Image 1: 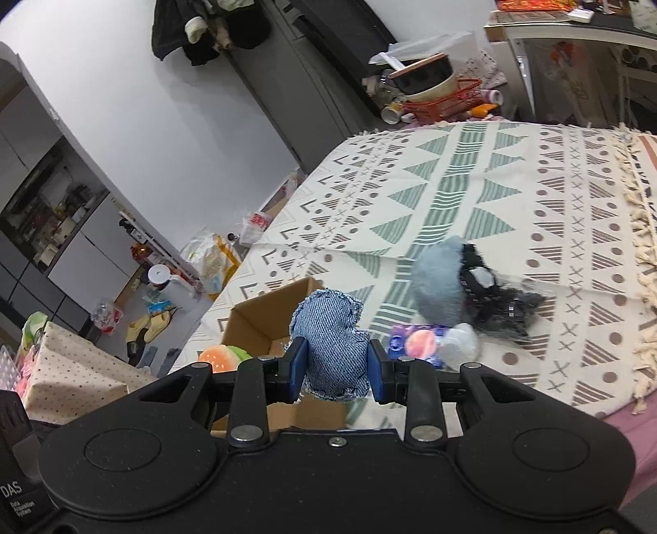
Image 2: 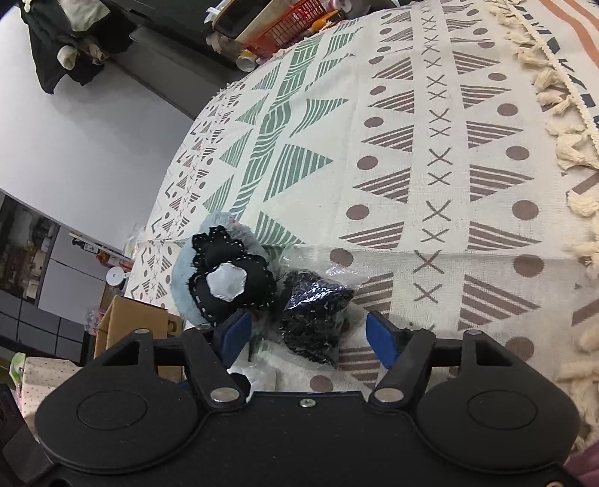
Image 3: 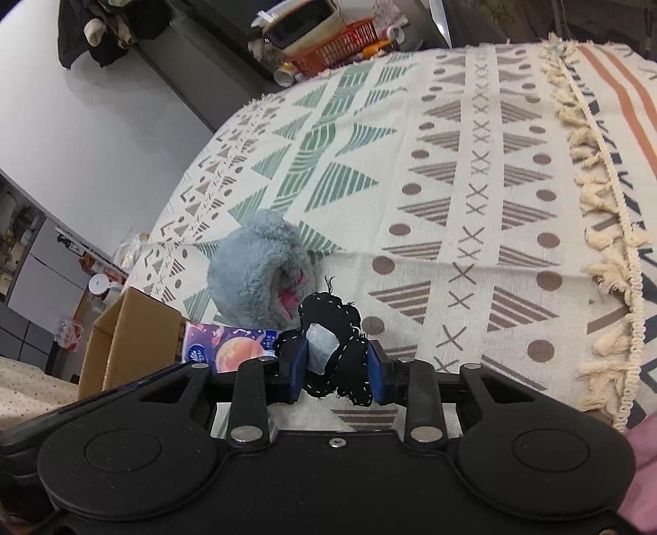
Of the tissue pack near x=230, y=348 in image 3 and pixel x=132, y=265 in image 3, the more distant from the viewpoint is pixel x=132, y=265 in image 3.
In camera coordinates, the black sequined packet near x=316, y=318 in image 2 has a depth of 141 mm.
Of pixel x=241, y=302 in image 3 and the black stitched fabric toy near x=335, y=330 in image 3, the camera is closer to the black stitched fabric toy near x=335, y=330 in image 3.
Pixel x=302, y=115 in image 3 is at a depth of 458 mm.
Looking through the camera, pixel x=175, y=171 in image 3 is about 1402 mm away.
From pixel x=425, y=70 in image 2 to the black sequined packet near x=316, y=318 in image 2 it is 244 mm.
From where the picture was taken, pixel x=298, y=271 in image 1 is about 553 mm away.
